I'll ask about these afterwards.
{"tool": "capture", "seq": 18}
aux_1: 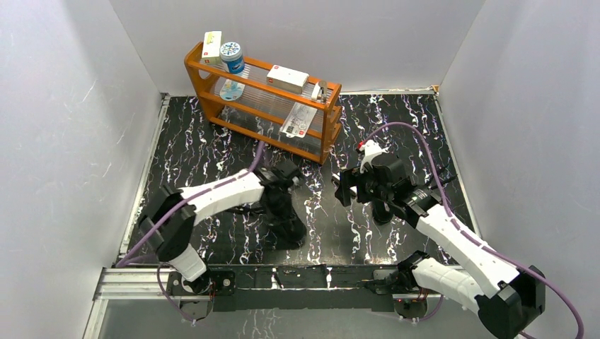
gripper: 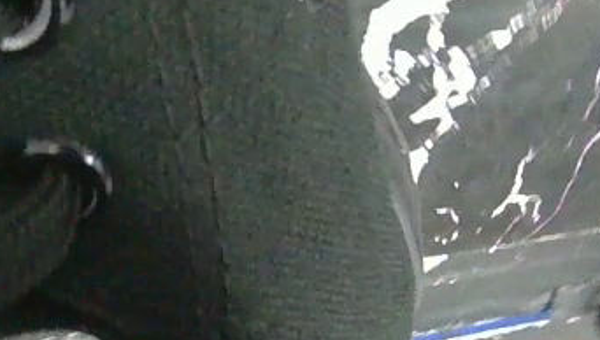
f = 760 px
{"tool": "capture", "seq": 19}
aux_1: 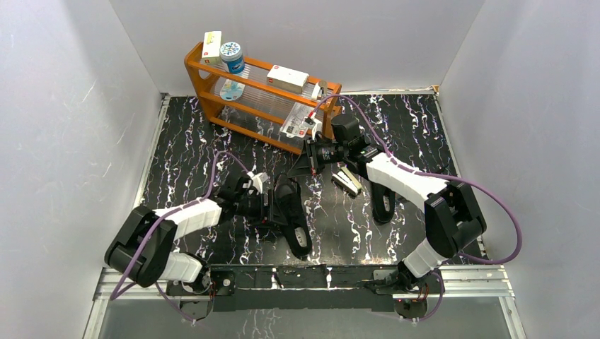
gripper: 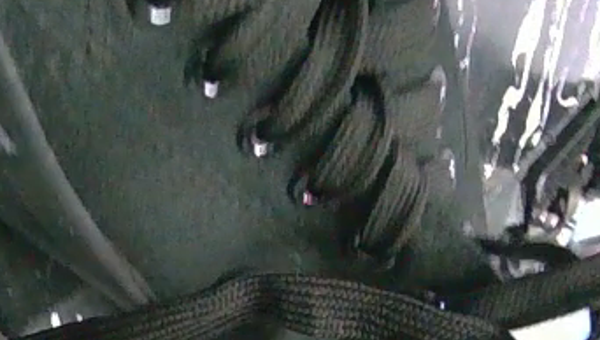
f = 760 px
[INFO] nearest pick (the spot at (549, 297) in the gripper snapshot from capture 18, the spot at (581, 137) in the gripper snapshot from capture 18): spot at (581, 137) in the gripper snapshot from capture 18
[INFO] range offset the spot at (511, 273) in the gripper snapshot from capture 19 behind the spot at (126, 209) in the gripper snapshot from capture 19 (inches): 1.2
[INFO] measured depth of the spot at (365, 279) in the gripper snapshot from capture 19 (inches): 5.7
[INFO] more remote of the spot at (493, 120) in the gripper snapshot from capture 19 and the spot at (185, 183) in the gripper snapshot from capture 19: spot at (493, 120) in the gripper snapshot from capture 19
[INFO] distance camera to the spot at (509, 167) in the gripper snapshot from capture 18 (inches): 9.5
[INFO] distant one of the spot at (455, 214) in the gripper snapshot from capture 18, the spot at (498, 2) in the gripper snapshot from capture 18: spot at (455, 214) in the gripper snapshot from capture 18
